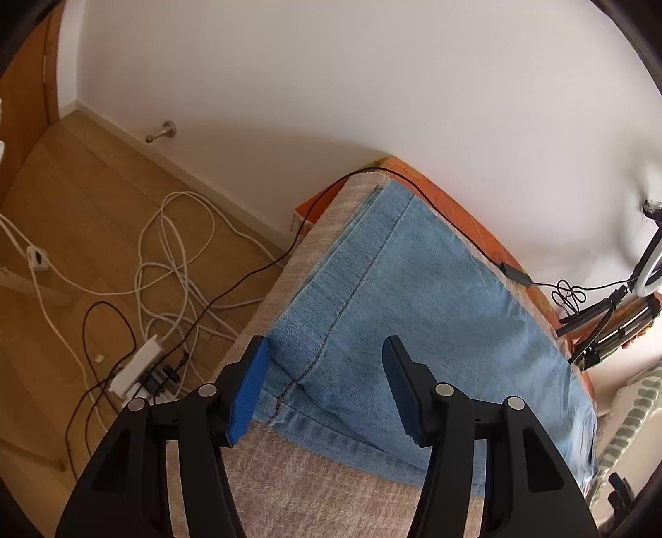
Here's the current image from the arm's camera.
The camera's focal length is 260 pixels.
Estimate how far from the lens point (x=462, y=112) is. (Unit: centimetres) 27
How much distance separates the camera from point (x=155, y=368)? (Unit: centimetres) 32
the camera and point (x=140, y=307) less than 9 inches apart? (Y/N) N.
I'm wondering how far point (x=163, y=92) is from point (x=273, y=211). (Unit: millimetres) 425
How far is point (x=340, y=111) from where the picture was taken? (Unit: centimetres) 34
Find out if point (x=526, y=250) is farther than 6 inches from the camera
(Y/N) Y.
